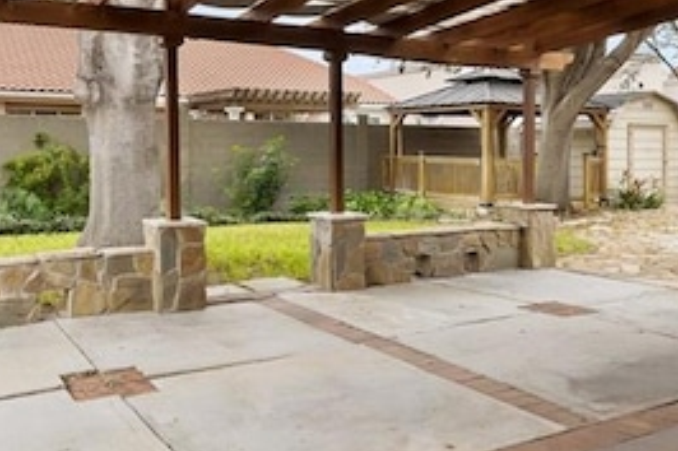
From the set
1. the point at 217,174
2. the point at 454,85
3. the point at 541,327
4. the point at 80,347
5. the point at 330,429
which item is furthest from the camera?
the point at 454,85

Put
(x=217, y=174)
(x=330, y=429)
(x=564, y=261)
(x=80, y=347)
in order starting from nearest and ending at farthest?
(x=330, y=429) < (x=80, y=347) < (x=564, y=261) < (x=217, y=174)

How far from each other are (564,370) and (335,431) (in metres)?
1.84

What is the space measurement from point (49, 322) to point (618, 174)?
16057 millimetres

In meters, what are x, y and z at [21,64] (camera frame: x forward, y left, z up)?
(14.49, 6.91, 3.49)

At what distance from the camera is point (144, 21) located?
18.9ft

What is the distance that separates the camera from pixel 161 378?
442cm

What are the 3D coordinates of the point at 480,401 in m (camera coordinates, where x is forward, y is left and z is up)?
(4.16, -0.76, -0.96)

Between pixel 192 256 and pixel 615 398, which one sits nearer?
pixel 615 398

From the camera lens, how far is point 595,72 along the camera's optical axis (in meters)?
14.8

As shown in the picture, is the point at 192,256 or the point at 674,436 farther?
the point at 192,256

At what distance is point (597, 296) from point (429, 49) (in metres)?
2.97

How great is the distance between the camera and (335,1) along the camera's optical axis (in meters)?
6.25

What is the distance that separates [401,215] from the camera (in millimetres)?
13613

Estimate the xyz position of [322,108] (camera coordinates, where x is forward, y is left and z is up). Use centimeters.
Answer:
(1612, 45, 274)

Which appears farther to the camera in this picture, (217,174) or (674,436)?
(217,174)

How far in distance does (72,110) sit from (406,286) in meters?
9.25

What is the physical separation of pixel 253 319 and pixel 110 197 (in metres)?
3.44

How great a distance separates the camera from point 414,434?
3658mm

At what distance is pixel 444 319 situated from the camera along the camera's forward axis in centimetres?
610

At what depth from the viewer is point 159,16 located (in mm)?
5813

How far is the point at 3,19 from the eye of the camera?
5.27 meters

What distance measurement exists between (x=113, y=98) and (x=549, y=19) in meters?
5.00
